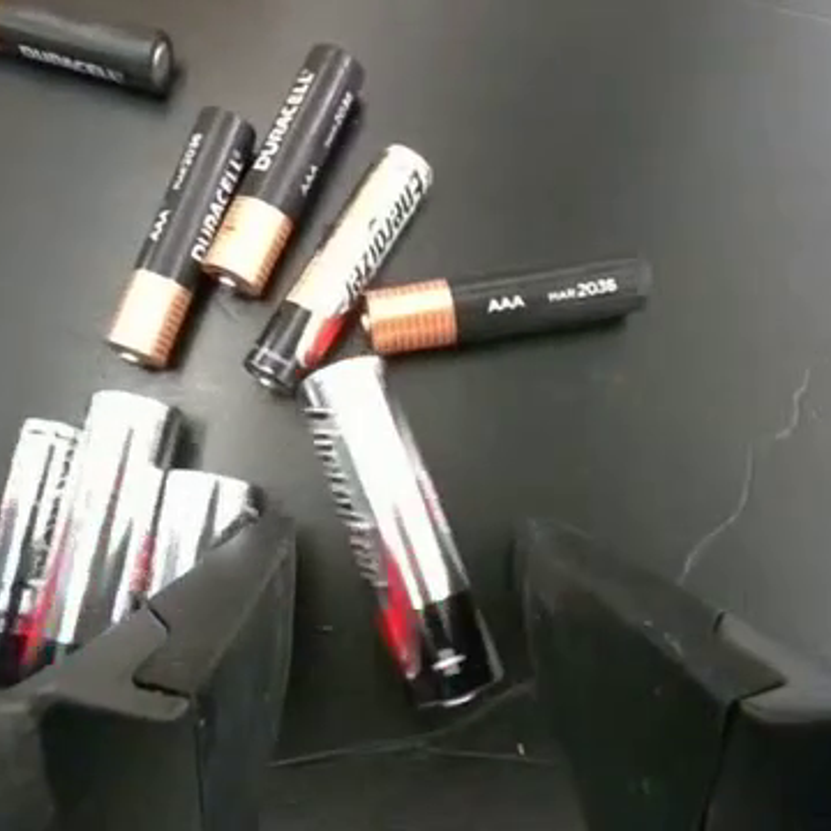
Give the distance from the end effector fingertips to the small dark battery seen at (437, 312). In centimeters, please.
3.7
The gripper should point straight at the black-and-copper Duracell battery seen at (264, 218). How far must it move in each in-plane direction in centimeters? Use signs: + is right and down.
(-2.2, -4.6)
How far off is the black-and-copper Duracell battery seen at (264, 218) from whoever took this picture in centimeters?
11.8
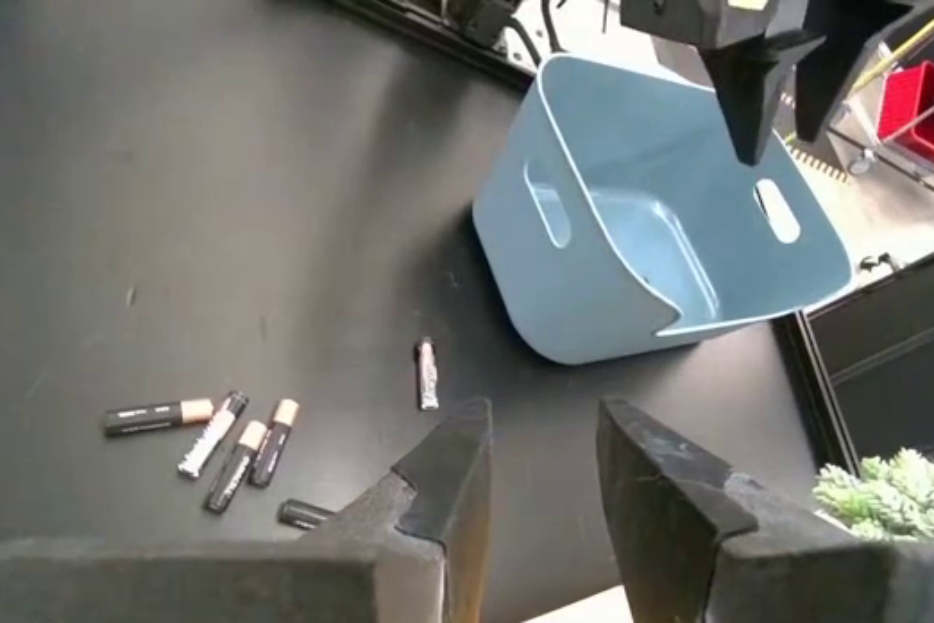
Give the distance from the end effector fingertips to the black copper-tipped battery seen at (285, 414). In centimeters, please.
21.1
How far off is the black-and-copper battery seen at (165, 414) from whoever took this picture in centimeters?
26.2
